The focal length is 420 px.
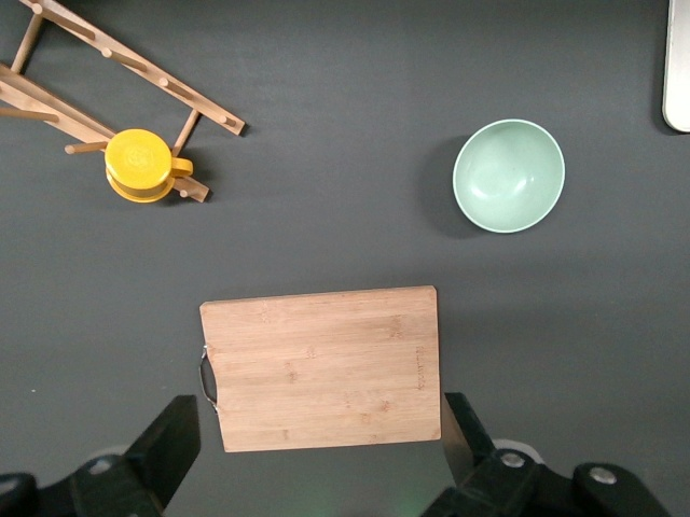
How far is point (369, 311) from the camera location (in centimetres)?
58.2

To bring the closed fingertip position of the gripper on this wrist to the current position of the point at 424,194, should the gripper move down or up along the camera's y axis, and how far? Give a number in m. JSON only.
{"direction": "up", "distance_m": 0.154}

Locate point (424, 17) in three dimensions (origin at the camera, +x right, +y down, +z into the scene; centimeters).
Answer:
(9.4, -30.4, 51.4)

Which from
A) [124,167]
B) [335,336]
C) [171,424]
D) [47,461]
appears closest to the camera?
[171,424]

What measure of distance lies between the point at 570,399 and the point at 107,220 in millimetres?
719

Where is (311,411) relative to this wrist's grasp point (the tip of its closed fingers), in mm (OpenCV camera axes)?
(-45, 159, 455)

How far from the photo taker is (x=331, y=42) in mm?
521

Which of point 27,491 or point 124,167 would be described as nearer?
point 27,491

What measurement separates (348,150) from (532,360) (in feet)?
1.317

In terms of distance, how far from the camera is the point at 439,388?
0.609 metres

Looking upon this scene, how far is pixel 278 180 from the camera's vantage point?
0.558m

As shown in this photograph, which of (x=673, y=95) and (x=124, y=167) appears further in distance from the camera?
(x=673, y=95)

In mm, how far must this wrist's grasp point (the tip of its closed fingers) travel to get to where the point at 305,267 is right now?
426

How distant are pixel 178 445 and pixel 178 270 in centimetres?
49.3

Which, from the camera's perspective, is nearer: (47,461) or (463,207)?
(463,207)

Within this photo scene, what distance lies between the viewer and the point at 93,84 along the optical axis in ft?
1.746

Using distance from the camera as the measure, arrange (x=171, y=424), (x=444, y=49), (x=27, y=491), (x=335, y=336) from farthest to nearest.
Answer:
(x=335, y=336) > (x=444, y=49) > (x=171, y=424) > (x=27, y=491)

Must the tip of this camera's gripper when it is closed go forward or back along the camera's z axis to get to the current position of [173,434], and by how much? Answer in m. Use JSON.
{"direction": "back", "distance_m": 0.036}

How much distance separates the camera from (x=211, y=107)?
51.3 centimetres

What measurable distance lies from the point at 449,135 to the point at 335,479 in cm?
54.5

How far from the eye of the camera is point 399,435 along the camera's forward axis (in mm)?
626

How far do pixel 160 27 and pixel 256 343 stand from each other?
1.409 ft

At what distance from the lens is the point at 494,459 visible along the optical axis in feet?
0.349

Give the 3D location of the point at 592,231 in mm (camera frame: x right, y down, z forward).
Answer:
(334, -44, 568)

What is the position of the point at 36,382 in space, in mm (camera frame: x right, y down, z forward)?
(-473, 182, 627)

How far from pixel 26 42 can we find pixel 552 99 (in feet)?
2.179

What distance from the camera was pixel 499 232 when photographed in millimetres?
569
